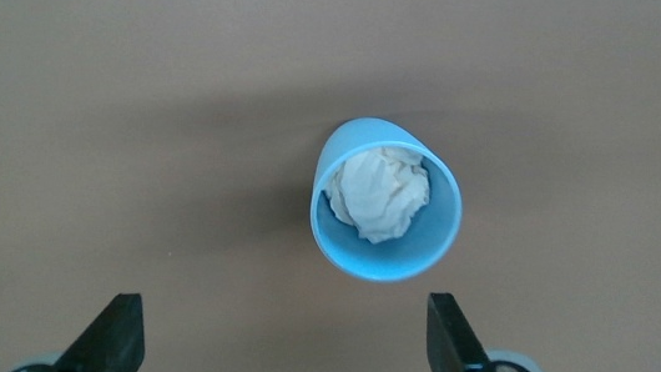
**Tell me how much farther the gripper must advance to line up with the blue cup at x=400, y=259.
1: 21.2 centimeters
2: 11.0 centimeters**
2

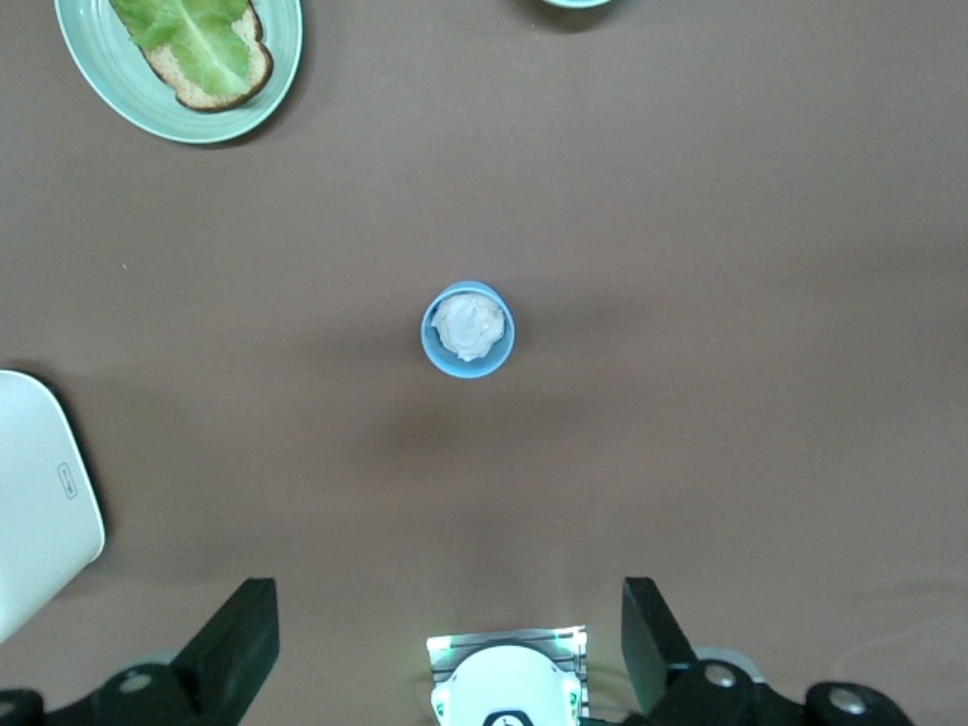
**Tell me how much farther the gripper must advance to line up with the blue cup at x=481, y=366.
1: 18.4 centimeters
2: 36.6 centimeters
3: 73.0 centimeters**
2

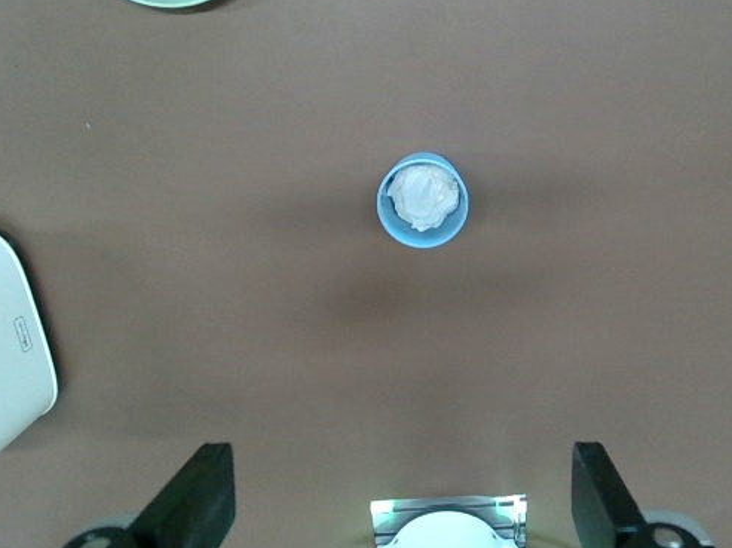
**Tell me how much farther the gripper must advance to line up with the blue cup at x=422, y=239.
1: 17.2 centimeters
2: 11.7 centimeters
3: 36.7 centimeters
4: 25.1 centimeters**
3

